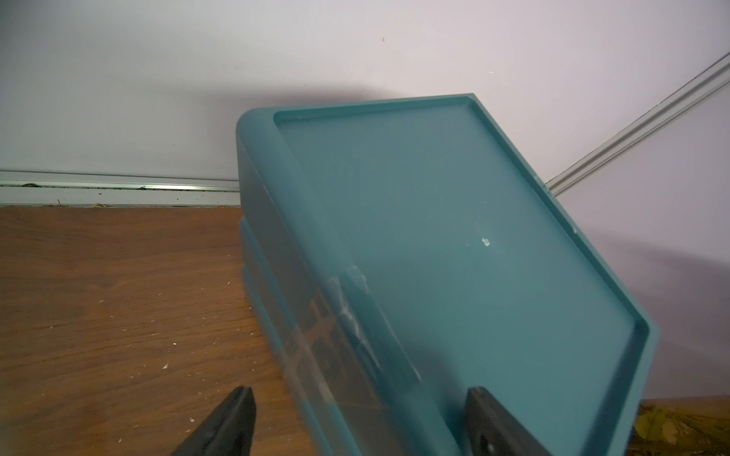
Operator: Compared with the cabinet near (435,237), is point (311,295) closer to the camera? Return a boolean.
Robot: True
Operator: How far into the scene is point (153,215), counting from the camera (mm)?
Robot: Roughly 299 millimeters
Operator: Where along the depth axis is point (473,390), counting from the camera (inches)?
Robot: Roughly 3.5 inches
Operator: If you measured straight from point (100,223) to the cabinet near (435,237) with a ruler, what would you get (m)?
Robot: Roughly 0.354 meters
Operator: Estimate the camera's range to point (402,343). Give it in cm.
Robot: Roughly 9.9 centimeters
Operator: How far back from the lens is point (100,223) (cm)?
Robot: Roughly 27.6 centimeters
